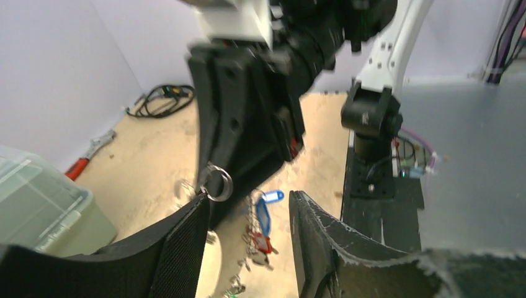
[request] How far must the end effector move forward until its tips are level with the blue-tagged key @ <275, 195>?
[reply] 18.7 centimeters
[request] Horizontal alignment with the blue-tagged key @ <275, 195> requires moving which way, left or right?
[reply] right
